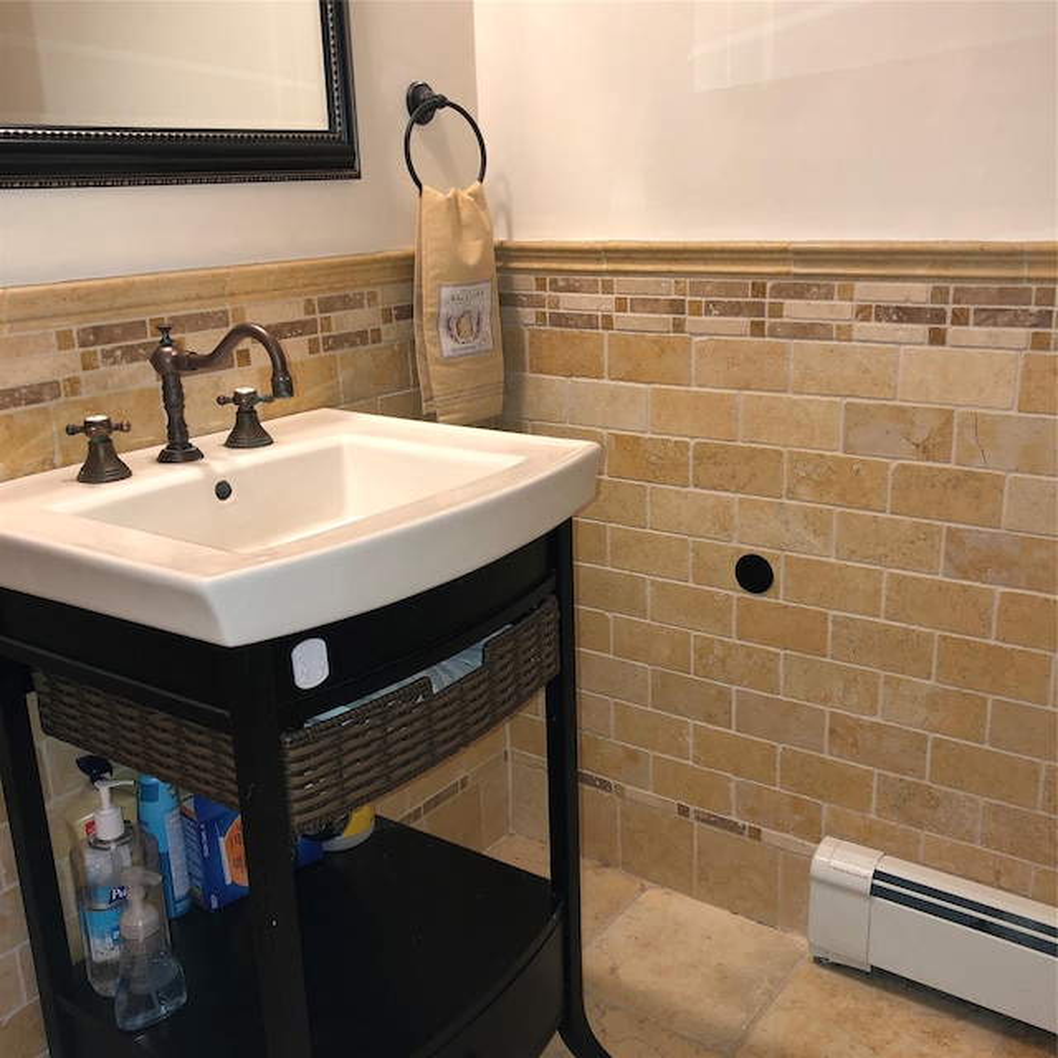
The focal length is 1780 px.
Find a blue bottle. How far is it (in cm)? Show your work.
Position in the image: (167, 838)
Edge pixels: (151, 776), (182, 913)
Size in the image = √((182 − 151)² + (913 − 776)²) = 140 px
Physical size ≈ 18.2 cm
Depth = focal length × physical size ÷ size in the image = 1780 × 18.2 ÷ 140 = 231.4 cm
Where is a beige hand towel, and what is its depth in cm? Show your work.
Position in the image: (457, 308)
Edge pixels: (452, 190), (462, 422)
Size in the image = √((462 − 452)² + (422 − 190)²) = 232 px
Physical size ≈ 34.5 cm
Depth = focal length × physical size ÷ size in the image = 1780 × 34.5 ÷ 232 = 264.7 cm
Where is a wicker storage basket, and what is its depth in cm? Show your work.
Position in the image: (321, 746)
Edge pixels: (53, 736), (554, 671)
Size in the image = √((554 − 53)² + (736 − 671)²) = 505 px
Physical size ≈ 57.0 cm
Depth = focal length × physical size ÷ size in the image = 1780 × 57.0 ÷ 505 = 200.9 cm
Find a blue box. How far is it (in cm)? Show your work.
Position in the image: (223, 852)
Edge pixels: (184, 834), (305, 865)
Size in the image = √((305 − 184)² + (865 − 834)²) = 125 px
Physical size ≈ 16.4 cm
Depth = focal length × physical size ÷ size in the image = 1780 × 16.4 ÷ 125 = 233.5 cm
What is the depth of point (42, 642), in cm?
203.1
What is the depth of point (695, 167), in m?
2.59
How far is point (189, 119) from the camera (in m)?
2.35
